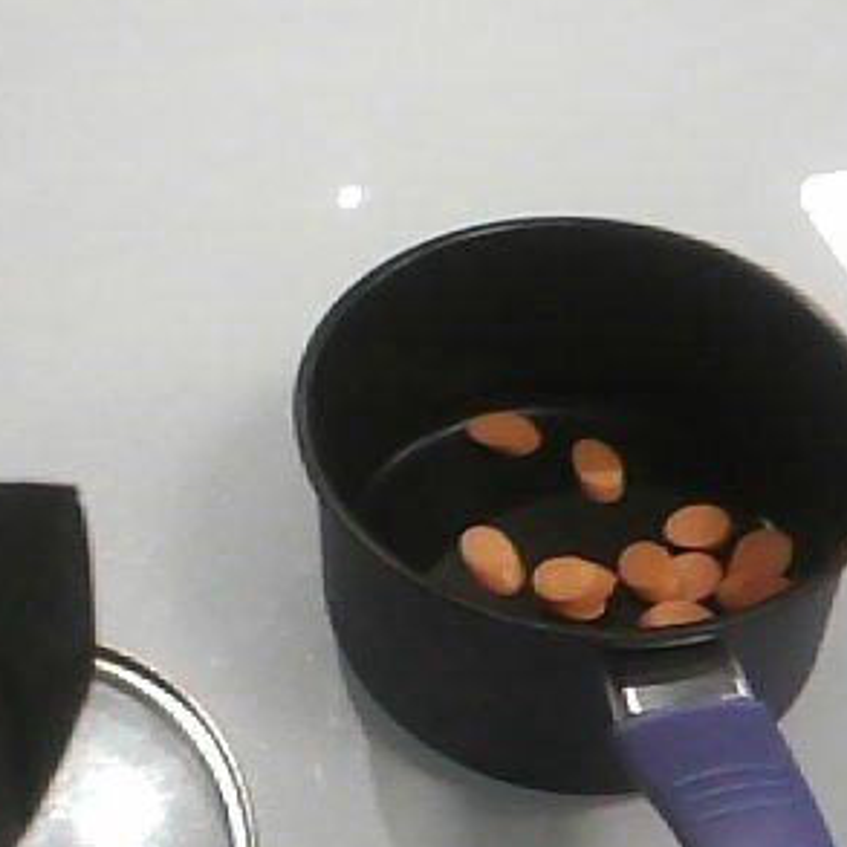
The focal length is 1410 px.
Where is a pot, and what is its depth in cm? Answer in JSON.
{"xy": [625, 336], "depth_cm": 48.3}
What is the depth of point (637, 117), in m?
0.685
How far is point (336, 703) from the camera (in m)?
0.424
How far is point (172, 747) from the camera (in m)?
0.412
